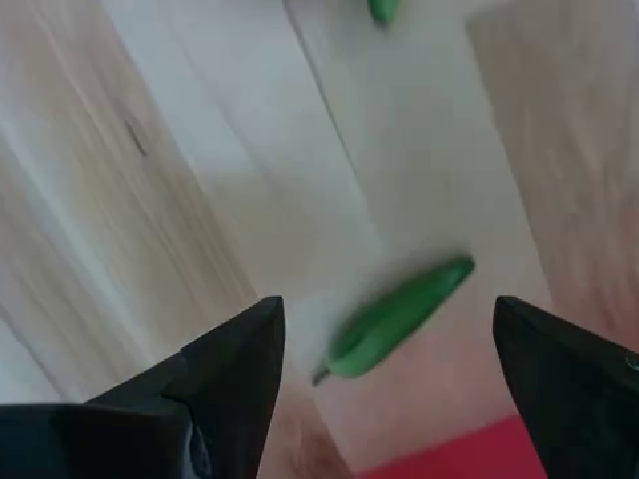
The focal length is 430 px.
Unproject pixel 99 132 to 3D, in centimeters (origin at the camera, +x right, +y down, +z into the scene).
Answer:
(-6.2, -3.0, 12.7)

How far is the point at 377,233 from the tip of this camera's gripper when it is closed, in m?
0.032

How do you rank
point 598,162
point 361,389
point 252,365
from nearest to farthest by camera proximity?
point 252,365 → point 598,162 → point 361,389

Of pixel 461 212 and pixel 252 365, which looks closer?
pixel 252 365

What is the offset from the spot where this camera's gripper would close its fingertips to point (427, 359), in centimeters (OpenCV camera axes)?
(1.8, 2.0, 3.2)

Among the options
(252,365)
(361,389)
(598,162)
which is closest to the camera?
(252,365)

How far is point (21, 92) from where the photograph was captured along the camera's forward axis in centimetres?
12.5

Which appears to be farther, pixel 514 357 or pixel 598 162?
pixel 598 162

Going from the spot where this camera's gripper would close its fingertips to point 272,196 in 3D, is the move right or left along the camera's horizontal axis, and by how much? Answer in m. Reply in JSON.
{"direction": "left", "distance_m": 0.032}

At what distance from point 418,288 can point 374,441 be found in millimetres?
61

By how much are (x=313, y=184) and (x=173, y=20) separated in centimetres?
5.7

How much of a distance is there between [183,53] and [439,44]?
0.071 meters

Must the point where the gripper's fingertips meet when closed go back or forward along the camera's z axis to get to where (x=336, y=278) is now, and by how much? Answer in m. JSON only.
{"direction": "forward", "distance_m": 0.027}

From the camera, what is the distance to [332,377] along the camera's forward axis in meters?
0.144

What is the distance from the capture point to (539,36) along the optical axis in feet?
0.378

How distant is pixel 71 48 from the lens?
12.2cm

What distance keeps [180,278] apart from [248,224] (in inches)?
1.10

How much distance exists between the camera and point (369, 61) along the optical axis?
0.119 m

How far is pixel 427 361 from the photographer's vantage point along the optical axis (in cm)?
14.1

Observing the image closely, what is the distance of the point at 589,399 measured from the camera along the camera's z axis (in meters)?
0.067

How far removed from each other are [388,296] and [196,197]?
6.5 centimetres

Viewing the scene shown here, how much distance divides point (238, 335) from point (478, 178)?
0.084m

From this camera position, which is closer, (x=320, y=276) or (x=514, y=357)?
(x=514, y=357)

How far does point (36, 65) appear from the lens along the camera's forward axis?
12.3 cm

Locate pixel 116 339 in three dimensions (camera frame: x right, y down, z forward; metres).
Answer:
(-0.065, 0.033, 0.143)

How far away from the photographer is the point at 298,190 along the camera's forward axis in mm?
129

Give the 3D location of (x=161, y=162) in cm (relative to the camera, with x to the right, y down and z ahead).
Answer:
(-4.5, -2.2, 12.9)
